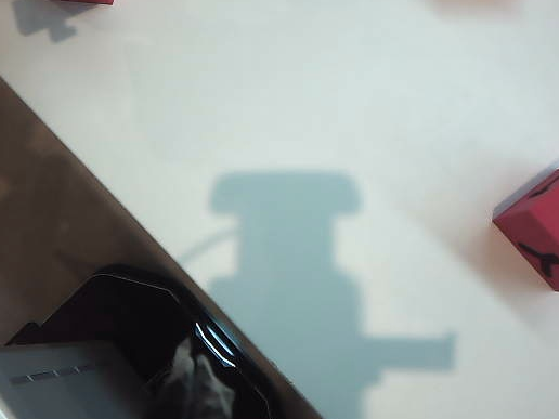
After going 20 cm forward, am I still short of the red block at pixel x=541, y=224? Answer yes or no. -> no
The red block at pixel x=541, y=224, left or right of the fingertips, and how much, in cm? -> right by 15.0 cm
